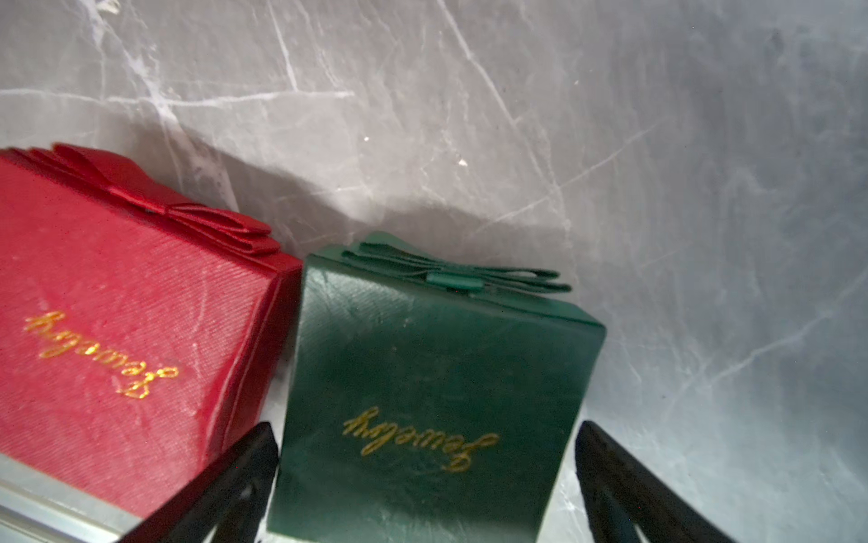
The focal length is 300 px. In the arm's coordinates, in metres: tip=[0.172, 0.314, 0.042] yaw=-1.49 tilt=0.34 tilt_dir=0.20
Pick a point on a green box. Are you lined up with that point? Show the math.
Green box: at (422, 376)
Where the gripper would land: (426, 438)
Error right in the picture ≈ -0.001 m
Error up in the picture ≈ 0.024 m
Picture right, in the arm's axes = (cos(yaw), sin(yaw)) = (cos(-1.49), sin(-1.49)) = (0.081, -0.997)
Picture up, in the arm's axes = (-sin(yaw), cos(yaw)) = (0.997, 0.081)
Move = error right × picture right + error up × picture up = -0.001 × (0.081, -0.997) + 0.024 × (0.997, 0.081) = (0.024, 0.003) m
Goal = tip + move = (0.172, 0.314) + (0.024, 0.003) = (0.196, 0.317) m
Length of the move = √(0.024² + 0.003²) = 0.024 m
Lined up (within 0.02 m)? 0.024 ≥ 0.02, so no
